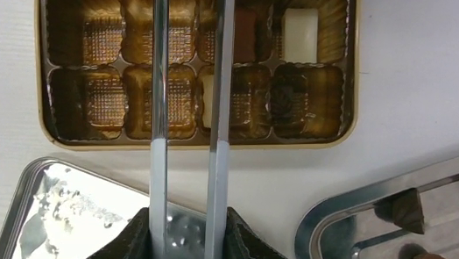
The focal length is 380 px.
**Question:** So how long's the dark chocolate seen at (406, 205)? Roughly is fine. Spell it out.
**Answer:** One inch.

**Question:** What's the camera depth reading for the silver tray seen at (352, 242)? Roughly is fine. Spell it out.
**Answer:** Eleven inches.

**Question:** Compute the norm of the vector from the dark chocolate seen at (406, 205) to the silver tray seen at (352, 242). Roughly is fine. Spell it out.
**Answer:** Two inches.

